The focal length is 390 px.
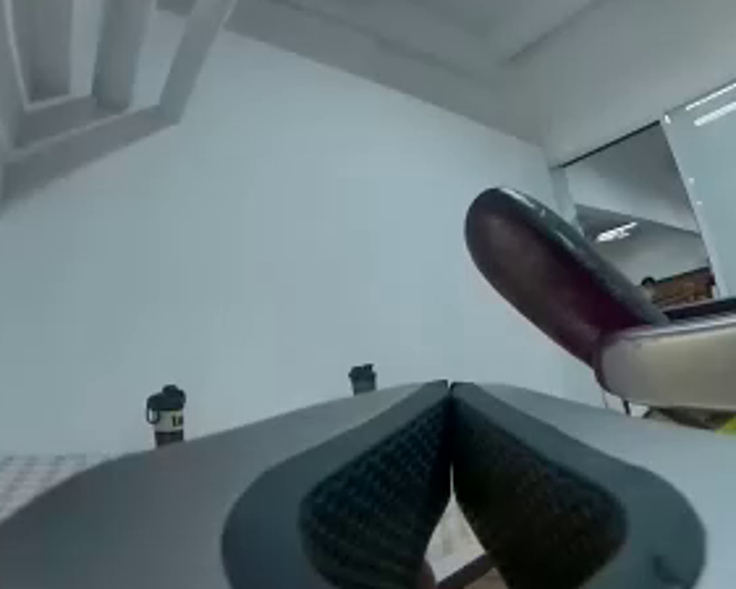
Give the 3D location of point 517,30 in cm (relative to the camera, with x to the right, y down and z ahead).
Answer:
(108.8, -199.9, 240.1)

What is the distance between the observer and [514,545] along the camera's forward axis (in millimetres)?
86

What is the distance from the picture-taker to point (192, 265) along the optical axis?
1.337m

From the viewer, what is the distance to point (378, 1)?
2.062 m

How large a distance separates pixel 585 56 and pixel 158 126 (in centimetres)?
280.9

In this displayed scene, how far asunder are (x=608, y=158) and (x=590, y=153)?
0.264 metres

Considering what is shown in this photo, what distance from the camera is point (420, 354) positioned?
1789 mm

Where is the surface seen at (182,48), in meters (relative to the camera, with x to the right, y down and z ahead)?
(-0.577, -0.665, 0.989)

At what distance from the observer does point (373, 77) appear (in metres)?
1.973

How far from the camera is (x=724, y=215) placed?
180.8 centimetres

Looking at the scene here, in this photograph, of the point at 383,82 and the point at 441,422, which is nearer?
the point at 441,422

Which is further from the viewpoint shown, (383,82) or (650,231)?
(650,231)

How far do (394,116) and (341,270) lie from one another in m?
0.875

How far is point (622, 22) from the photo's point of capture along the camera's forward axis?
196.0 cm

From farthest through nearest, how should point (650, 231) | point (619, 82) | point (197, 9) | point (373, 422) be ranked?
point (650, 231)
point (619, 82)
point (197, 9)
point (373, 422)

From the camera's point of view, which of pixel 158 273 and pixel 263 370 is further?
pixel 263 370

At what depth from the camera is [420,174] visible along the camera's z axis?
1.940 metres

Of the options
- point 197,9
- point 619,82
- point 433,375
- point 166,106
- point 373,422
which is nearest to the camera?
point 373,422

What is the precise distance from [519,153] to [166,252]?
2258 mm

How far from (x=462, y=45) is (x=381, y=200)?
1670mm

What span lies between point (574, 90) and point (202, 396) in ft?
9.730

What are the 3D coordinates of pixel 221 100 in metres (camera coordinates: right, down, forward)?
(-0.602, -0.714, 1.419)

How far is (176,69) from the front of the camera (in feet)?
3.529
